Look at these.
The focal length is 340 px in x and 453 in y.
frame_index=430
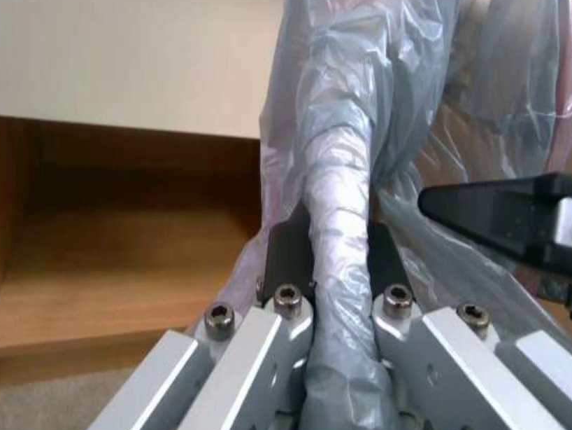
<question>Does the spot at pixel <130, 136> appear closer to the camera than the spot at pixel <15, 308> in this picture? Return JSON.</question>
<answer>{"result": false}</answer>
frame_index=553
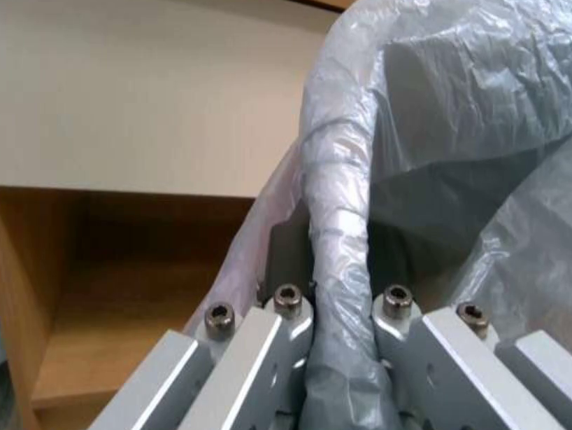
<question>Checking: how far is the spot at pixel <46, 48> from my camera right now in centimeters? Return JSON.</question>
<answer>{"result_cm": 24.9}</answer>
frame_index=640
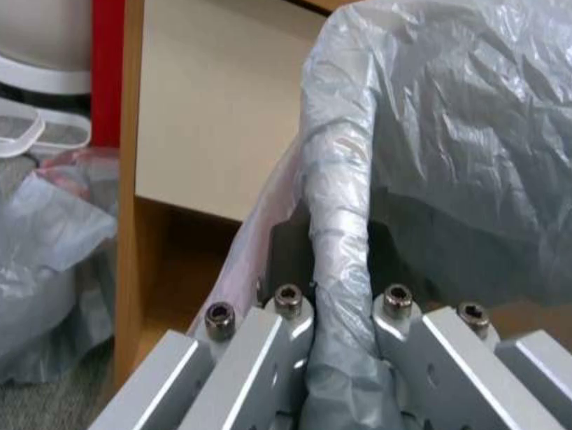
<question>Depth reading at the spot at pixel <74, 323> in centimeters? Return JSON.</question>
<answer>{"result_cm": 44.7}</answer>
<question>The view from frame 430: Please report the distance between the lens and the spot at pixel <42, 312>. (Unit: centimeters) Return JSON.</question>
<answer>{"result_cm": 40.2}</answer>
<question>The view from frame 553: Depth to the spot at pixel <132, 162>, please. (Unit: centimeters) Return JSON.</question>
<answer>{"result_cm": 30.2}</answer>
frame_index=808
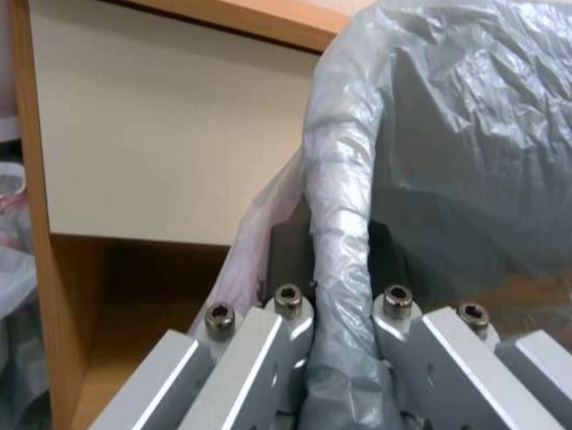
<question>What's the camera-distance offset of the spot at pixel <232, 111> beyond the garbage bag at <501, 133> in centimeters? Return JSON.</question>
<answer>{"result_cm": 13.4}</answer>
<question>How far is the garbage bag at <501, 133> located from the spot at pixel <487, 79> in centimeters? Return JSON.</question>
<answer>{"result_cm": 1.9}</answer>
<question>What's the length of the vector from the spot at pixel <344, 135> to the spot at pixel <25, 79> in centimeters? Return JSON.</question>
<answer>{"result_cm": 23.7}</answer>
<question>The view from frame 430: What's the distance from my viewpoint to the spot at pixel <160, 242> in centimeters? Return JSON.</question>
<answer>{"result_cm": 52.9}</answer>
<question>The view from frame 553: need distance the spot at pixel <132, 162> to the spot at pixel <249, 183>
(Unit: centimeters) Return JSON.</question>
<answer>{"result_cm": 10.9}</answer>
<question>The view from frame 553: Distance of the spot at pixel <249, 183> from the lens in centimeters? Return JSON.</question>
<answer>{"result_cm": 34.4}</answer>
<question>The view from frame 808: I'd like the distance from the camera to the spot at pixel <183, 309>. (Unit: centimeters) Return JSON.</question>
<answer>{"result_cm": 55.6}</answer>
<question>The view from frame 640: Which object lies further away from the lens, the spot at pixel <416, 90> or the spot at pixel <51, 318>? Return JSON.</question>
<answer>{"result": "spot at pixel <51, 318>"}</answer>
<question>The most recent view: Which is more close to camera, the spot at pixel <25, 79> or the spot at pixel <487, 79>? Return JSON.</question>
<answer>{"result": "spot at pixel <487, 79>"}</answer>
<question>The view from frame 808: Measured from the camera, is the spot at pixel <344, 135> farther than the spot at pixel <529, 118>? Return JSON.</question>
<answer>{"result": false}</answer>
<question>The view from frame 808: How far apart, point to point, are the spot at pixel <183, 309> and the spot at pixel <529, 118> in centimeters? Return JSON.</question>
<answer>{"result_cm": 51.4}</answer>
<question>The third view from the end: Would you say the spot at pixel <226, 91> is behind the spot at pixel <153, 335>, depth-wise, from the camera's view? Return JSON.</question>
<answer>{"result": false}</answer>
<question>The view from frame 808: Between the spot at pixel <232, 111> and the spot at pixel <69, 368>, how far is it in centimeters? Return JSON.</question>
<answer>{"result_cm": 27.6}</answer>
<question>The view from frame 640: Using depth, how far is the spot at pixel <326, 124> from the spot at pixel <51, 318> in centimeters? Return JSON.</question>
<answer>{"result_cm": 41.2}</answer>
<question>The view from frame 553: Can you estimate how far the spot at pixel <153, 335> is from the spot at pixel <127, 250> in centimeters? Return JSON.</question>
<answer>{"result_cm": 15.8}</answer>
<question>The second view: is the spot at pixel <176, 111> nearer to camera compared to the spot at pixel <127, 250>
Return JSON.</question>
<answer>{"result": true}</answer>
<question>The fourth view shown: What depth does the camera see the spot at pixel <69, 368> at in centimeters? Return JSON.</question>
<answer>{"result_cm": 36.4}</answer>
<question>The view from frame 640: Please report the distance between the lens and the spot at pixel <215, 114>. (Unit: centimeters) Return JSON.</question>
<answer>{"result_cm": 26.3}</answer>
